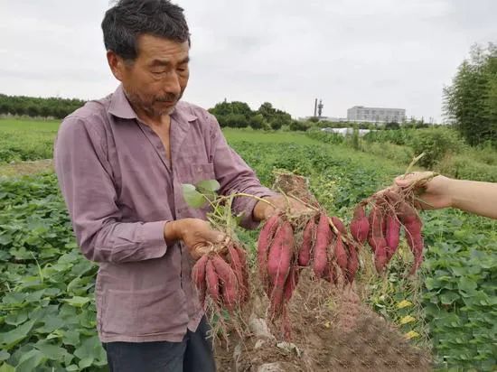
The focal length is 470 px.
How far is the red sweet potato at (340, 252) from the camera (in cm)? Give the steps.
Edges: (336, 236), (345, 269)
Real size ≈ 13.3 cm
Size in pixels = √((345 - 336)² + (269 - 236)²) = 34 px
Depth = focal length × real size / size in pixels = 470 × 13.3 / 34 = 183.9 cm
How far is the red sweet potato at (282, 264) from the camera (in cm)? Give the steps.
Edges: (289, 222), (272, 305)
Real size ≈ 32.2 cm
Size in pixels = √((289 - 272)² + (305 - 222)²) = 85 px
Depth = focal length × real size / size in pixels = 470 × 32.2 / 85 = 178.0 cm
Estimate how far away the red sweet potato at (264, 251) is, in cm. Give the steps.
Edges: (278, 215), (263, 276)
Real size ≈ 25.2 cm
Size in pixels = √((278 - 263)² + (276 - 215)²) = 63 px
Depth = focal length × real size / size in pixels = 470 × 25.2 / 63 = 188.0 cm
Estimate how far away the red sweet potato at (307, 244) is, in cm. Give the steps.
Edges: (311, 217), (303, 266)
Real size ≈ 19.6 cm
Size in pixels = √((311 - 303)² + (266 - 217)²) = 50 px
Depth = focal length × real size / size in pixels = 470 × 19.6 / 50 = 184.2 cm
